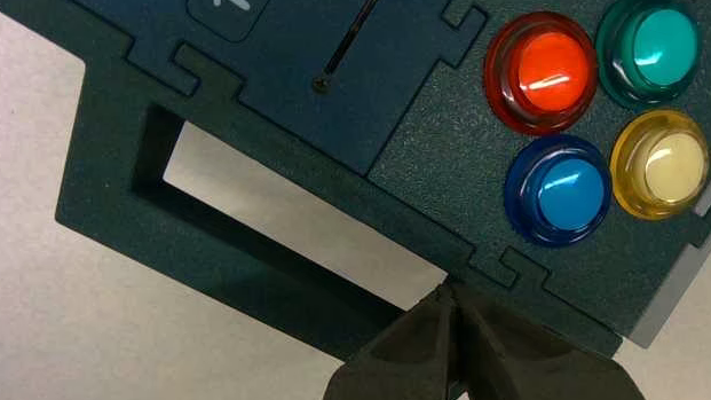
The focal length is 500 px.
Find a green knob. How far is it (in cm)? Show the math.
Location: (649, 30)
Edge pixels: (599, 54), (700, 43)
Apparent span = √((700 - 599)² + (54 - 43)²) = 102 px
Real span ≈ 2.8 cm
Distance = focal length × real span / apparent span = 500 × 2.8 / 102 = 13.7 cm
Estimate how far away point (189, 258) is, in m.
0.132
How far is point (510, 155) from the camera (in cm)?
14.0
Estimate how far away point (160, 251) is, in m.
0.130
